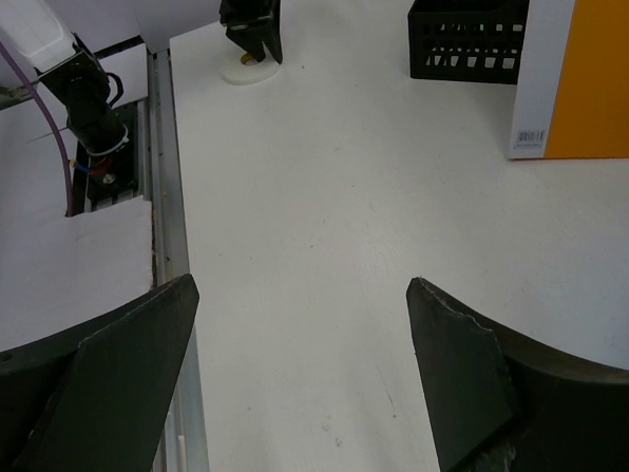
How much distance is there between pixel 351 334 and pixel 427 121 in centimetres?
28.5

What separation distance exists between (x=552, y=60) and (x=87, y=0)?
0.768 metres

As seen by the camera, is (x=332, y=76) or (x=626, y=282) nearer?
(x=626, y=282)

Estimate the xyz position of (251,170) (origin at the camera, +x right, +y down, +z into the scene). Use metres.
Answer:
(-0.079, -0.082, 0.524)

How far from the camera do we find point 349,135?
52.1cm

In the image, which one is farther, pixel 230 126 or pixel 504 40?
pixel 230 126

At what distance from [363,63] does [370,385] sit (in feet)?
1.515

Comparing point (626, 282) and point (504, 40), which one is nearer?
point (626, 282)

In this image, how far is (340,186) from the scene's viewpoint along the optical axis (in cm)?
47.5

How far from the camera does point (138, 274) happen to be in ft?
1.513

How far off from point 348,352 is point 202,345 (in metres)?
0.142

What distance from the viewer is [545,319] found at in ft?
1.107

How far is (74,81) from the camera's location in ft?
1.656

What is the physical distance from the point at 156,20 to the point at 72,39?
0.348 metres

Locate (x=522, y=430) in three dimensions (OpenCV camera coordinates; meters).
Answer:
(0.034, 0.032, 0.067)

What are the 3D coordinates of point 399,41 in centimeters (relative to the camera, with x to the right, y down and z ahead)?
(12.7, -29.0, 61.7)

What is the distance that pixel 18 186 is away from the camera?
62.2cm

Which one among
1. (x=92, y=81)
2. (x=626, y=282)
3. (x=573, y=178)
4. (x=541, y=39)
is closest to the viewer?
(x=626, y=282)

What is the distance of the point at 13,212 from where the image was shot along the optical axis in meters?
0.588

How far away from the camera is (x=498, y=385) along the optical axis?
75 millimetres

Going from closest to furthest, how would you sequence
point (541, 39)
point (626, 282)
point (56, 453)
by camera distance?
point (56, 453) < point (626, 282) < point (541, 39)

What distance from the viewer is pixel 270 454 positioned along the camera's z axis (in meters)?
0.323

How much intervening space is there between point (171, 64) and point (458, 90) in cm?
49.6
